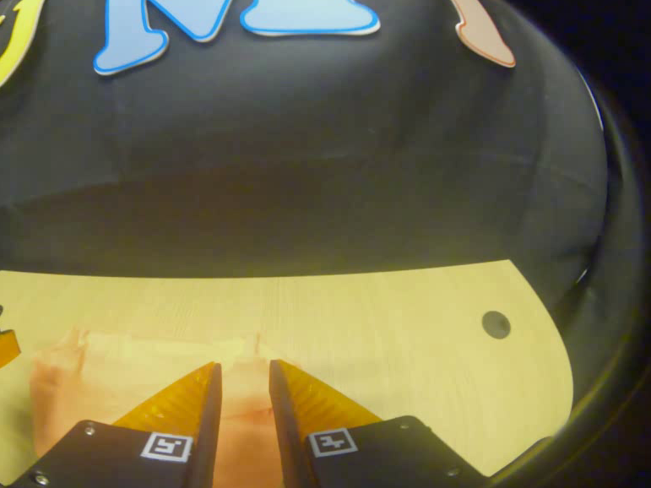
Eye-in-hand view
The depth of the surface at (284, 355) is 27.1 cm.
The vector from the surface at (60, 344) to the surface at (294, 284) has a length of 35.5 cm.
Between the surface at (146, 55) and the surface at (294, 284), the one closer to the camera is the surface at (146, 55).
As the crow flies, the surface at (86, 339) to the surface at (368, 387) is 35.4 cm.
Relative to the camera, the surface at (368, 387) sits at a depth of 24.3 cm.
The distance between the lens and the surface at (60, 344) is 20.4 cm.
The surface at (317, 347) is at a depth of 28.6 cm.
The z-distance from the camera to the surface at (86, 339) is 22.7 cm.
